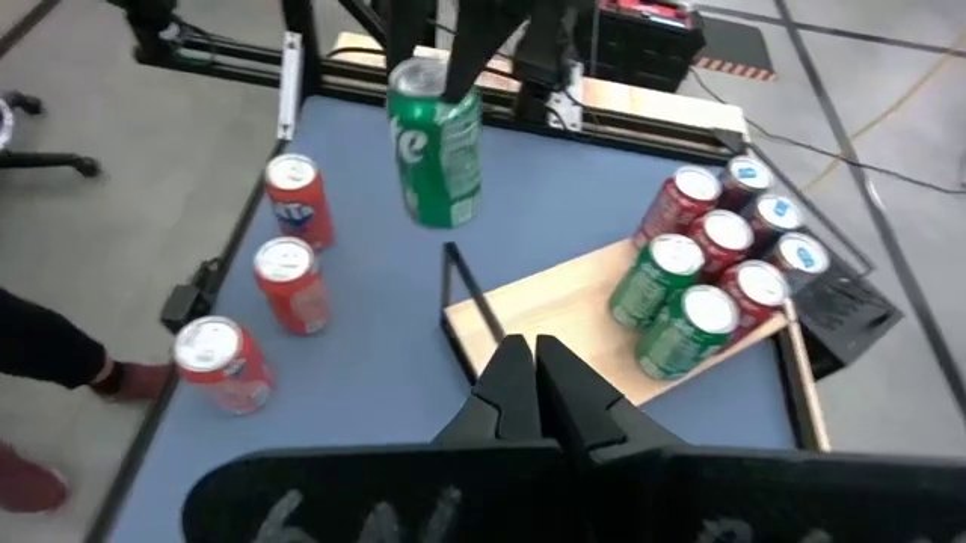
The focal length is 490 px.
In top-left-origin pixel coordinates, is the y of the placed can at pixel <661, 273> minus the y of the green can at pixel <433, 125> positive or negative?
positive
If this photo were flipped upside down, would the green can at pixel <433, 125> appear below the placed can at pixel <661, 273>?
yes
Suppose a robot drags the placed can at pixel <661, 273> a little to the right. Relative to the image, is that toward the centre or away from the centre?
away from the centre
With equal real widths, which would appear wider in the image: the green can at pixel <433, 125> or the red can at pixel <689, 193>?
the green can
Nudge the red can at pixel <689, 193> a little rightward in the picture: are the green can at pixel <433, 125> and the red can at pixel <689, 193> then closer together or further apart?
further apart
After a horizontal flip of this frame, like a selfie preview, where would the placed can at pixel <661, 273> appear: right or left?
left
